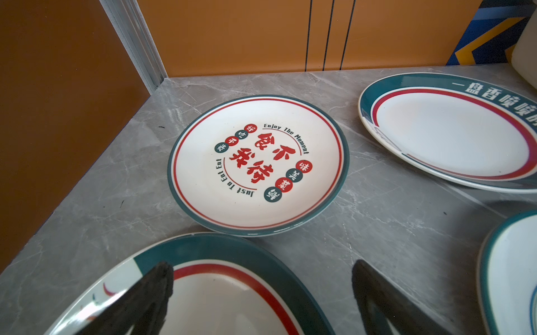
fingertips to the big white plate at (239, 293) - 64 mm
